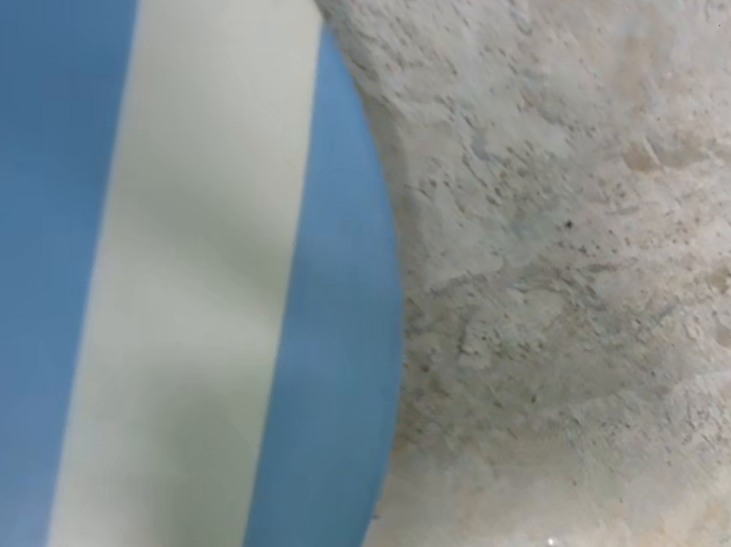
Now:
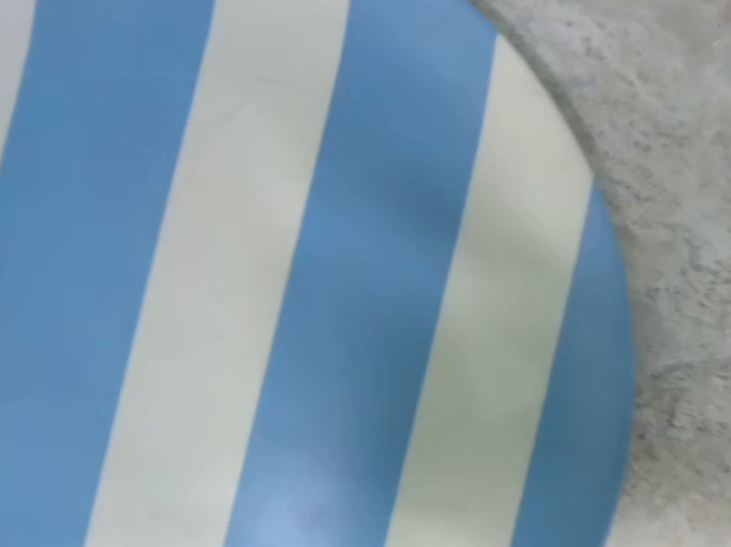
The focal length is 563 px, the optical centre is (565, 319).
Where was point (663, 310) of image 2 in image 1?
[442, 209]
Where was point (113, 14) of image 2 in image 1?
out of view
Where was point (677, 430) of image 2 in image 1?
[469, 358]
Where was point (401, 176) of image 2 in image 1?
[9, 5]
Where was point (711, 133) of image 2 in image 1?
out of view
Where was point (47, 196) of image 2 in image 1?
out of view
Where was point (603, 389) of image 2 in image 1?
[360, 311]
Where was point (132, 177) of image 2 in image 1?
out of view
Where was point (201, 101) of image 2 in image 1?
out of view
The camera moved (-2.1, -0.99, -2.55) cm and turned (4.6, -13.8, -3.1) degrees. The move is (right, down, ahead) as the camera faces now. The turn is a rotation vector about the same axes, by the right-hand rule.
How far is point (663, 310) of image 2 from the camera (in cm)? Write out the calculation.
Match in image 1: (442, 209)
Lens distortion: small
Corrected for the turn = (442, 209) rotated by (-4.6, 13.8, 3.1) degrees = (585, 255)
Disparity in x = 585 - 663 = -78 px
Pixels from centre = 585 - 565 = 20 px
Depth = (focal length * move right - pixels from centre * move ahead) / disparity = (563 * (-2.1) - 20 * (-2.55)) / (-78) = (-1182.3 - (-51)) / (-78) = -1131.3 / (-78) = 14.5 cm
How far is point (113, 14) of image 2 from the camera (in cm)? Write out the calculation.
Match in image 1: out of view, so can't triangulate
Estimated depth ≈ 12.6 cm
